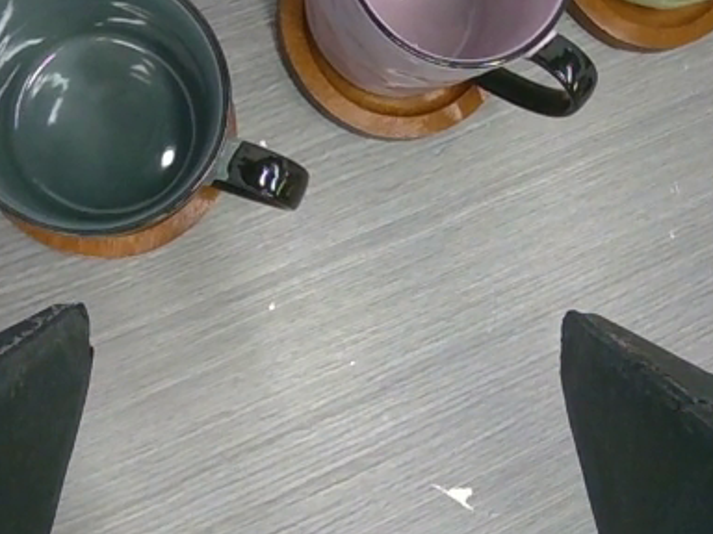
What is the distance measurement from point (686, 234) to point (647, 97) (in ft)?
0.236

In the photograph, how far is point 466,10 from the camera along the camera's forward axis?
358 millimetres

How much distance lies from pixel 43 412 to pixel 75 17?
0.691ft

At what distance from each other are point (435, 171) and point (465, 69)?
0.100 metres

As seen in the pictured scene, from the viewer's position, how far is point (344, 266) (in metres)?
0.368

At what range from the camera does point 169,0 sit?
0.255 meters

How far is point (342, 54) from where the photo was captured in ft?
1.056

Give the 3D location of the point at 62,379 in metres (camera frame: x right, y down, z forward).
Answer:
(-0.050, 0.019, 0.135)

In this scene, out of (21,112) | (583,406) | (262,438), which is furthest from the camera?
(262,438)

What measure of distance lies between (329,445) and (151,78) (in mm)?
181

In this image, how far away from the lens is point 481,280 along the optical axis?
38.4 cm

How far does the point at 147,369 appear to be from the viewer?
350 mm

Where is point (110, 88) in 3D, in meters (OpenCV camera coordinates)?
(-0.102, -0.074, 0.325)

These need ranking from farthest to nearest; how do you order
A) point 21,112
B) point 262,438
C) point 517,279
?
1. point 517,279
2. point 262,438
3. point 21,112

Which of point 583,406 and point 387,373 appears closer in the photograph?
point 583,406

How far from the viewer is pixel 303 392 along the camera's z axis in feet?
1.201

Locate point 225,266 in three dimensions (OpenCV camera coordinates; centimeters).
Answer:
(-5.8, -0.1, 35.6)

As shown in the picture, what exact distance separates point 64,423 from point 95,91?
22.0 centimetres

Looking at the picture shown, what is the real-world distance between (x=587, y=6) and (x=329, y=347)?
0.202 meters

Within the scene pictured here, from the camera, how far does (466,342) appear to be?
38.4cm

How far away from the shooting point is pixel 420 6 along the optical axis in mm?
364

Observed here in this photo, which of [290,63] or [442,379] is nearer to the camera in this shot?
[290,63]
